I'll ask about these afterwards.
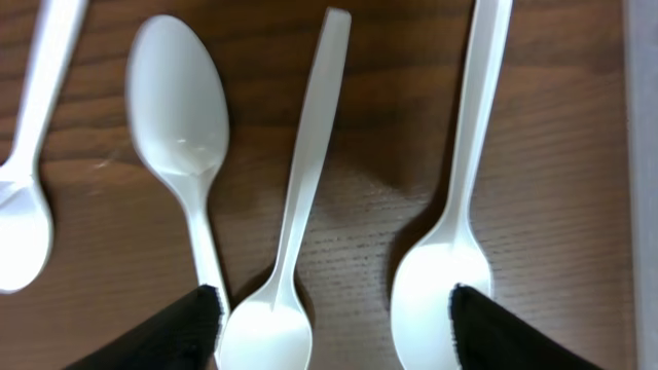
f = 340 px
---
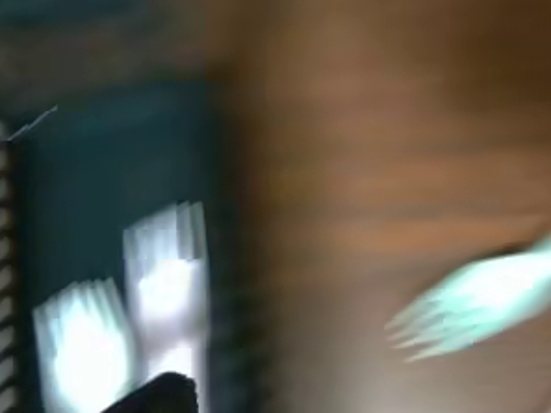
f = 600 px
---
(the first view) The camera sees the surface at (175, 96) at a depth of 12cm.
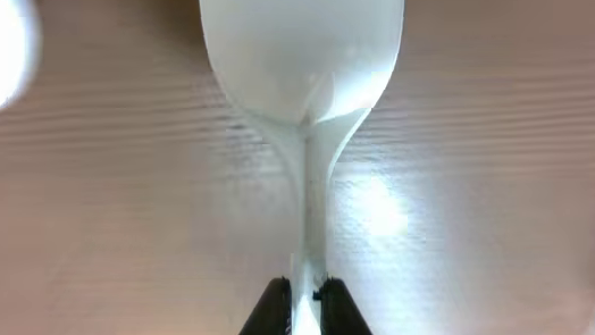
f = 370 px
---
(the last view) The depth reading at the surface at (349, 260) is 17cm.
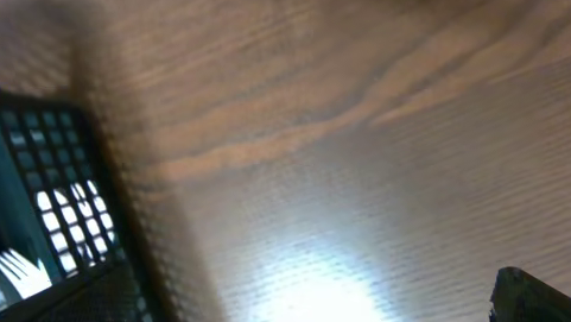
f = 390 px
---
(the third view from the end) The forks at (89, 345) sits 28cm from the camera.
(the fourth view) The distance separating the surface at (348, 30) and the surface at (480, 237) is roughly 16cm.
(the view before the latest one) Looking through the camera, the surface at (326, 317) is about 7cm away.
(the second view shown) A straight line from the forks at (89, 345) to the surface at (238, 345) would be 7cm long.
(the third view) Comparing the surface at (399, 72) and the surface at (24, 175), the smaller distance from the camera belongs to the surface at (399, 72).
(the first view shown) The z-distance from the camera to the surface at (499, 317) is 7cm.
